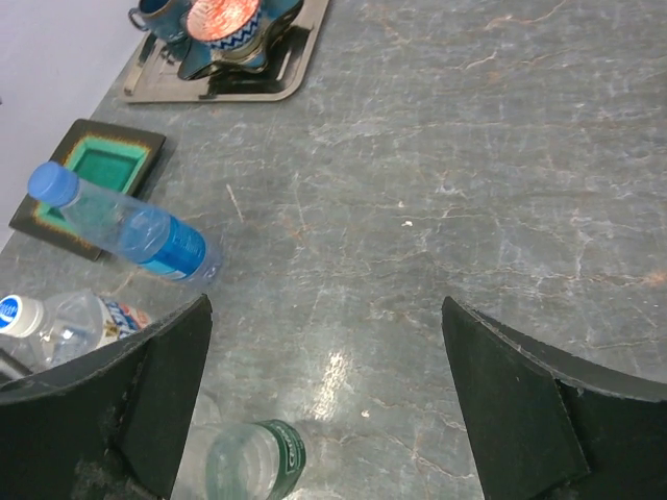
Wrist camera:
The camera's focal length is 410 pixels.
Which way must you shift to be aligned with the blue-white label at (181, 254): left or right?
left

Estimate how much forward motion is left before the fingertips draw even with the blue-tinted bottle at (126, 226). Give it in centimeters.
about 18.0 centimeters

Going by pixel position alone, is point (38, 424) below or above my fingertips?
below

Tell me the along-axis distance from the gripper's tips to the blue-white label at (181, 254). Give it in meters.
about 0.197 meters

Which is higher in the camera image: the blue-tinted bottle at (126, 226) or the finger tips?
the blue-tinted bottle at (126, 226)

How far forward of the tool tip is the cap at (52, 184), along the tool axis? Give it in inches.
about 6.4 inches

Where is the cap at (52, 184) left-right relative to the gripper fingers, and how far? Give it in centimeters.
left 21.3 centimeters

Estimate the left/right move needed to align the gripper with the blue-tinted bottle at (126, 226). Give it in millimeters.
left 186 millimeters

